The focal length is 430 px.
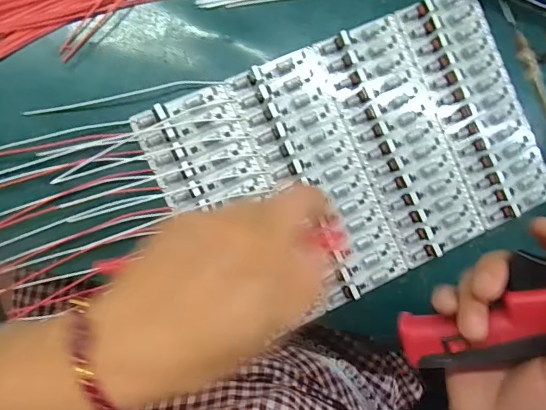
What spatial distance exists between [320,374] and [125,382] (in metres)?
0.245

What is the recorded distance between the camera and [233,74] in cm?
33.2

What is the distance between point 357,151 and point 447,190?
8.2 cm

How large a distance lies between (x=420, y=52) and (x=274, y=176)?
15.9cm

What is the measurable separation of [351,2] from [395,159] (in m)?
0.131

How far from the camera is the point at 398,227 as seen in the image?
34.1 centimetres

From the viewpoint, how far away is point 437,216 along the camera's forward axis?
1.135 ft

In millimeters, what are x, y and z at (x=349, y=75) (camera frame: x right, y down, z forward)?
(61, -103, 339)

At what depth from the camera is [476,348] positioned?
0.785 ft

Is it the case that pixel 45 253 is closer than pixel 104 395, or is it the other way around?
pixel 104 395

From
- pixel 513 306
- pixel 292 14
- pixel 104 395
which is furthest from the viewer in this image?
pixel 292 14

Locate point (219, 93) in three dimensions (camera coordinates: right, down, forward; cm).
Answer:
(-4.0, -8.5, 32.8)

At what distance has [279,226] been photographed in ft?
0.659

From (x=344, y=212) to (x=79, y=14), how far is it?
242mm

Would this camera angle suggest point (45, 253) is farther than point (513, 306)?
Yes

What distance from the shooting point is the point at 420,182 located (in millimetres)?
347

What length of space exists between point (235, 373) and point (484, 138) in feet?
0.927

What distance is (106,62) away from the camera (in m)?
0.320

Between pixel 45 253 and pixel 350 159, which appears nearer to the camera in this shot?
pixel 45 253

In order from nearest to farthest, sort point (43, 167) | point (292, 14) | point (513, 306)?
point (513, 306) → point (43, 167) → point (292, 14)

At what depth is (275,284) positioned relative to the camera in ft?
0.638

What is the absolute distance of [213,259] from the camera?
0.192m

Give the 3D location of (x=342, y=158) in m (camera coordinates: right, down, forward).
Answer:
(0.056, -0.037, 0.339)
